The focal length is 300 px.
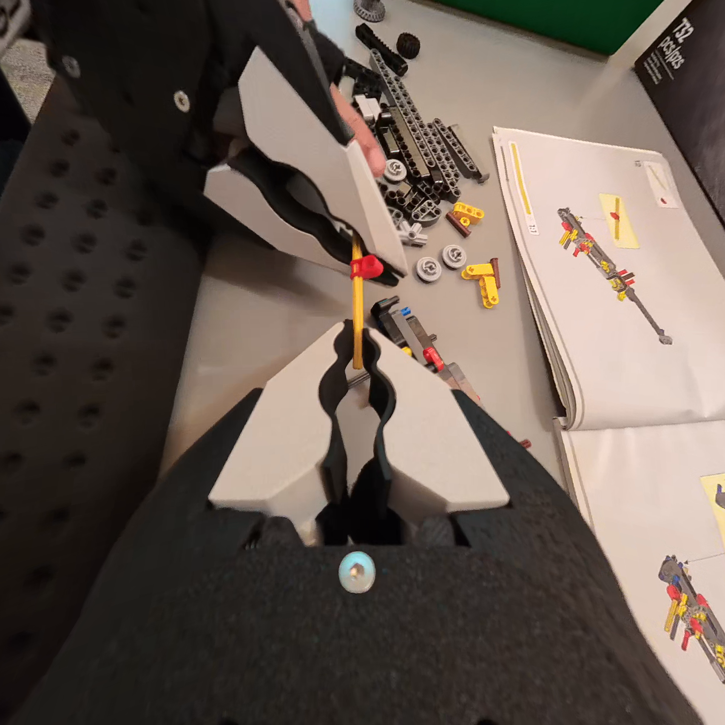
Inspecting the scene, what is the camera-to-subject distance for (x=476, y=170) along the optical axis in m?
0.243

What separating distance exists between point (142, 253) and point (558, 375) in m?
0.262

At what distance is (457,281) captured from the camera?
22.3 centimetres

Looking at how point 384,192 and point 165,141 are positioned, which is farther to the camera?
point 384,192

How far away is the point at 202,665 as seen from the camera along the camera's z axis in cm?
4.0

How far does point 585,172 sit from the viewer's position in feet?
0.913

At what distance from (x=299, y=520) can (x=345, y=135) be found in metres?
0.133

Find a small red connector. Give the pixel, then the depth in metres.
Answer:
[366, 269], 0.142 metres

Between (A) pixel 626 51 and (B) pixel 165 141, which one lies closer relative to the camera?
(B) pixel 165 141

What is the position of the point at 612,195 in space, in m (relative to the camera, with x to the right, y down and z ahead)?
(0.227, -0.152, 0.277)

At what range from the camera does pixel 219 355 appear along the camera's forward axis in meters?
0.176

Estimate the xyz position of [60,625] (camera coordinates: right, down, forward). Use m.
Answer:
(-0.119, 0.104, 0.120)

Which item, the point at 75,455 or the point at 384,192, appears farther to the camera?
the point at 384,192

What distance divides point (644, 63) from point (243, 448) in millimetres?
535

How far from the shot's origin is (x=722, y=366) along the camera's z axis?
0.774 ft

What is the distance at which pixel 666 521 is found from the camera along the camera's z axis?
0.202m

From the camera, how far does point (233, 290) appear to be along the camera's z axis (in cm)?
18.7

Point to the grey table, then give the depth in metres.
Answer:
(490, 78), 0.286 metres

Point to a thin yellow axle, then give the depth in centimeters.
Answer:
(358, 310), 14.1 centimeters

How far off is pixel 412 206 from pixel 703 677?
13.70 inches

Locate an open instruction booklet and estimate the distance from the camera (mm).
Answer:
(608, 274), 246 mm
